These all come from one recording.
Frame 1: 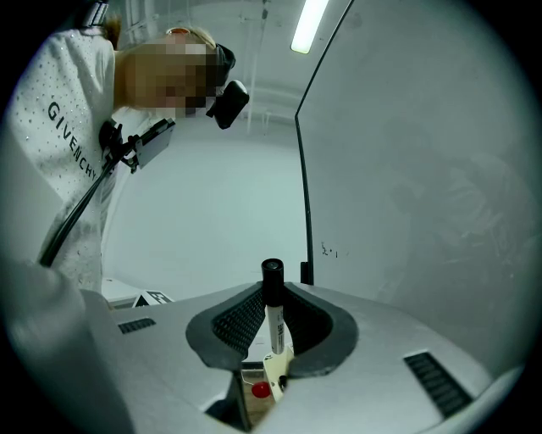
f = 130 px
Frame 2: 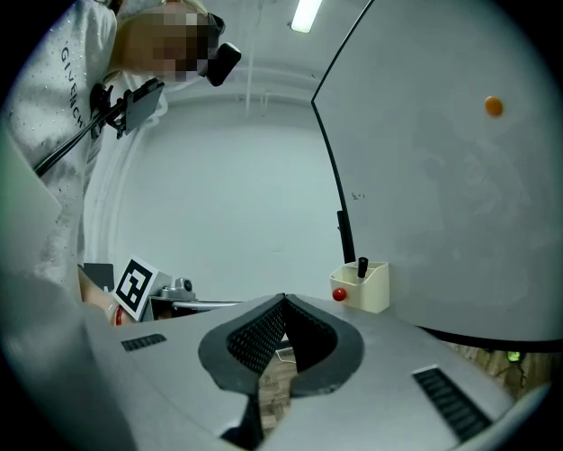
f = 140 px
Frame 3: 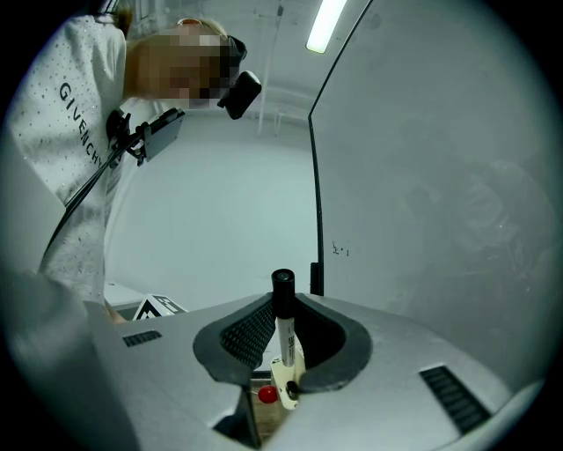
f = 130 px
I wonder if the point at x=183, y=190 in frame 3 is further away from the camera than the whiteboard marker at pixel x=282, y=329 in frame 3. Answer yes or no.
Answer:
Yes
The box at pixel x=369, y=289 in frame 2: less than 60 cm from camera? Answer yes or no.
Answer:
Yes
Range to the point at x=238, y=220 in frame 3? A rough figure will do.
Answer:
142 cm
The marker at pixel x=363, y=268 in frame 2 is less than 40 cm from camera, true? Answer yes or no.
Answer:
Yes
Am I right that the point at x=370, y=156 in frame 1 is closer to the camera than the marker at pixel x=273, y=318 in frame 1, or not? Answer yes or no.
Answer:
No
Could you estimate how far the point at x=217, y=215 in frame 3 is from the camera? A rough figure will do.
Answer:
138 cm
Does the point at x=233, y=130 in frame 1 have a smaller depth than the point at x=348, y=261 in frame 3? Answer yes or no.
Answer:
No
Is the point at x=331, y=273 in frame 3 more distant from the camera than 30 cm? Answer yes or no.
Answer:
No
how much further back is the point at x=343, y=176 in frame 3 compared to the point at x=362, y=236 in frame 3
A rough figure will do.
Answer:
6 cm
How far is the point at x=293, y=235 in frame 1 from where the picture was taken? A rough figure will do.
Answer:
149 cm
